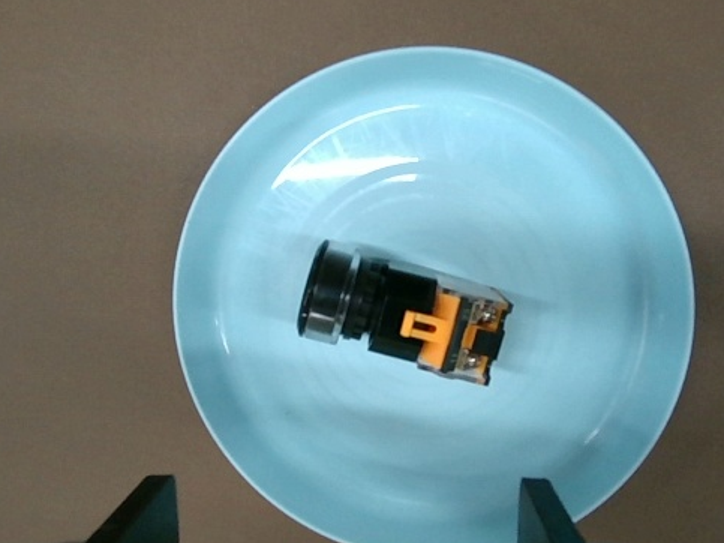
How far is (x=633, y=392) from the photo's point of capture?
20.1cm

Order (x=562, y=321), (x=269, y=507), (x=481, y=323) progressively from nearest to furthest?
1. (x=481, y=323)
2. (x=562, y=321)
3. (x=269, y=507)

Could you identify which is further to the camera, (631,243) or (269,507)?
(269,507)

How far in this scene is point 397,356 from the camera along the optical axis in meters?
0.19

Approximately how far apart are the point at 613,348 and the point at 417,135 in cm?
10.5

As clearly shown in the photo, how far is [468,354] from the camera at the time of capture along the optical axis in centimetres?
18.8

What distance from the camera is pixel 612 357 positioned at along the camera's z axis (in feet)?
0.67

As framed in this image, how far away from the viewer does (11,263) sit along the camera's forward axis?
10.12 inches

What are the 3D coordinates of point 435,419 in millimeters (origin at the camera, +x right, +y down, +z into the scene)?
(29, 58, 225)

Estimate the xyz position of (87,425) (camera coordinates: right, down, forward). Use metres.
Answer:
(-0.121, 0.068, 0.259)

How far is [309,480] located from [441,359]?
0.276 feet

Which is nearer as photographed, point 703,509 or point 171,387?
point 703,509

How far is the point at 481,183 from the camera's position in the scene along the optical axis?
211 mm

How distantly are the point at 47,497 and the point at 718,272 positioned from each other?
29.8cm

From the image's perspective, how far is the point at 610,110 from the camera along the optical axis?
8.05 inches

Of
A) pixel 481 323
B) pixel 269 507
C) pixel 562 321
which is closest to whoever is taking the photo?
pixel 481 323

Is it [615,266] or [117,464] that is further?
[117,464]

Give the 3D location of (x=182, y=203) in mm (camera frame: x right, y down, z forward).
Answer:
(-73, -28, 239)

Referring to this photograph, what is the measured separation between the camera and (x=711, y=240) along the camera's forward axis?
0.663 ft

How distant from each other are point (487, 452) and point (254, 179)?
0.452 feet

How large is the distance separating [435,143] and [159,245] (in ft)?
0.39

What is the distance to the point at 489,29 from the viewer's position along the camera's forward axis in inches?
8.25

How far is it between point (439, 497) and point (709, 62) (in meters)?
0.19
